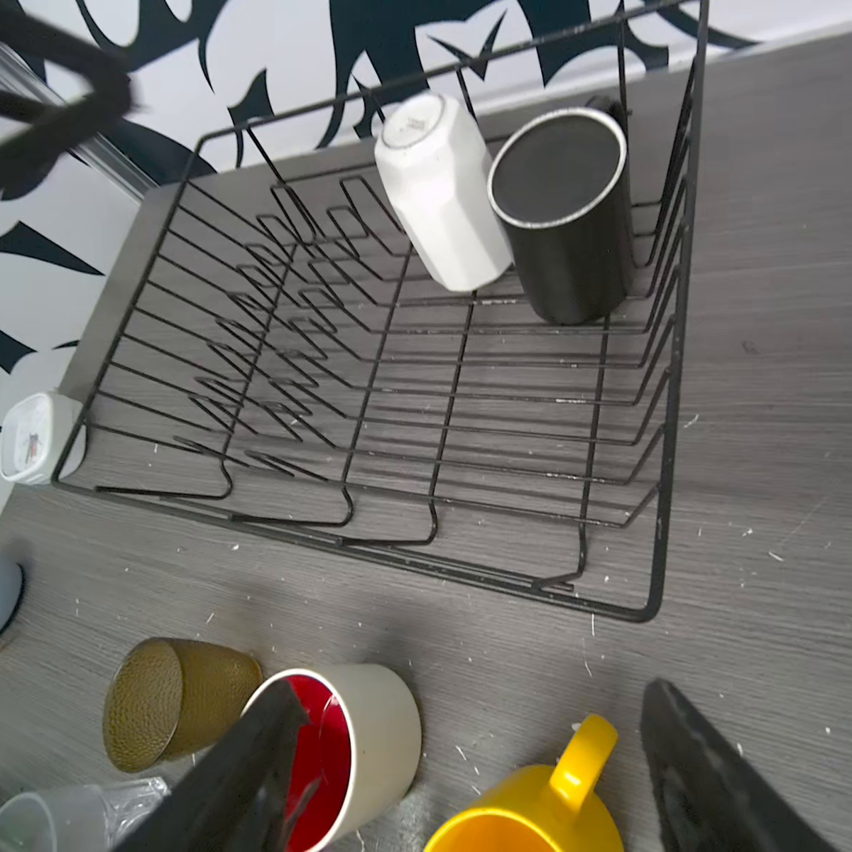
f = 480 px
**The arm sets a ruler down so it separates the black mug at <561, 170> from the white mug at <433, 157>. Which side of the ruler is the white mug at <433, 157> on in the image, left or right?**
left

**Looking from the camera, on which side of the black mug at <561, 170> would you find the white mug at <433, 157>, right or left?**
left

